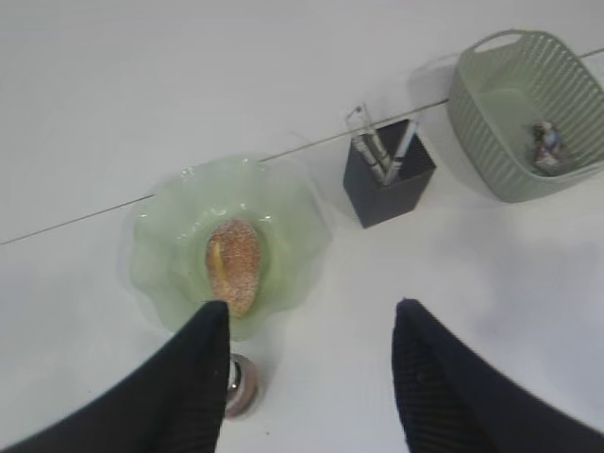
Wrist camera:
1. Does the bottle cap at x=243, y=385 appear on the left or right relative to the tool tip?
left
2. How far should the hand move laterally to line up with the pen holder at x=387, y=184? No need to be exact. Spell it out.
nine centimetres right
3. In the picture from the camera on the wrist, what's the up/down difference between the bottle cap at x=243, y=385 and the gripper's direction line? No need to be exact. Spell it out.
twenty centimetres down
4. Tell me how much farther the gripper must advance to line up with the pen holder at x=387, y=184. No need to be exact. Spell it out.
forty-two centimetres
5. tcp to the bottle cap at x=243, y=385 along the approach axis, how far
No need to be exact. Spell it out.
twenty-one centimetres
